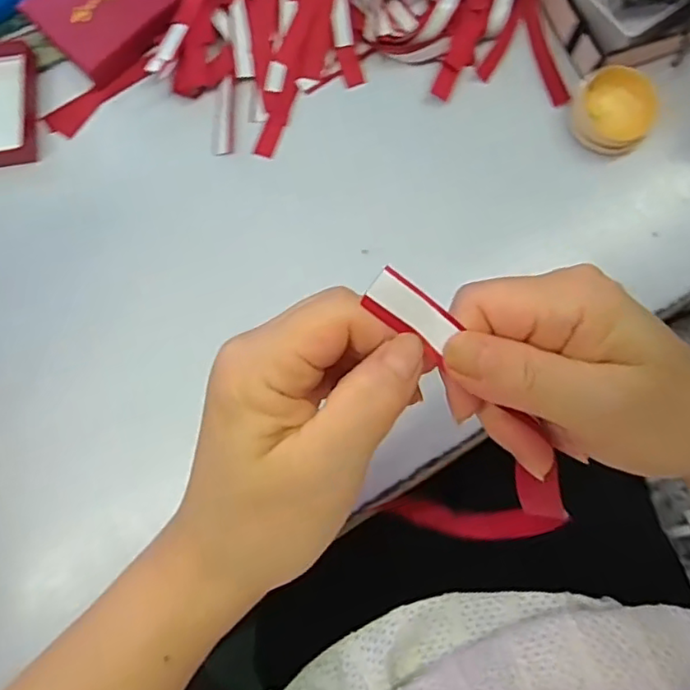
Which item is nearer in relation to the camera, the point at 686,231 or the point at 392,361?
the point at 392,361

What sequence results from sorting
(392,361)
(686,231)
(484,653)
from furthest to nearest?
(686,231) > (484,653) > (392,361)

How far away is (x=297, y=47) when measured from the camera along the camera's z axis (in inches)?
16.12

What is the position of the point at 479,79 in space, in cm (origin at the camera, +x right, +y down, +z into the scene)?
(10.0, -19.8, 40.7)

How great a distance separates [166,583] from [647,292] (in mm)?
333

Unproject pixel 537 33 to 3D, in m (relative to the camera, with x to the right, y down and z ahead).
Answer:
(0.137, -0.223, 0.386)

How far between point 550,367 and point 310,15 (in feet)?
1.138

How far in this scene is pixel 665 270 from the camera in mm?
386

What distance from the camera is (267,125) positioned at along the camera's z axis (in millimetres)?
411

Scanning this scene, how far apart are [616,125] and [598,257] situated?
9.3cm

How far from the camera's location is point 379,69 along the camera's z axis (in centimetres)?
40.8

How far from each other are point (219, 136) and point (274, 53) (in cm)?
7.6

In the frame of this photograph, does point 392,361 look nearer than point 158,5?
Yes

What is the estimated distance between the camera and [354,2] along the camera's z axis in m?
0.405

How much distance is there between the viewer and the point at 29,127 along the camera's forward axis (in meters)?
0.403

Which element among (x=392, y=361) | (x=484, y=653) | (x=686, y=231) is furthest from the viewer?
(x=686, y=231)

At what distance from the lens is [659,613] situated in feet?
1.120

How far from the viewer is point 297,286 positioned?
0.421 metres

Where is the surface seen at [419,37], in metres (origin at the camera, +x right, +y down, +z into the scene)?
(0.054, -0.225, 0.397)

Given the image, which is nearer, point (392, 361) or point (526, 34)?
point (392, 361)

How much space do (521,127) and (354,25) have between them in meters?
0.144

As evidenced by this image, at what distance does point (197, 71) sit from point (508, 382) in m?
0.347

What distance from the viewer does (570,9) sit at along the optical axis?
1.241 feet
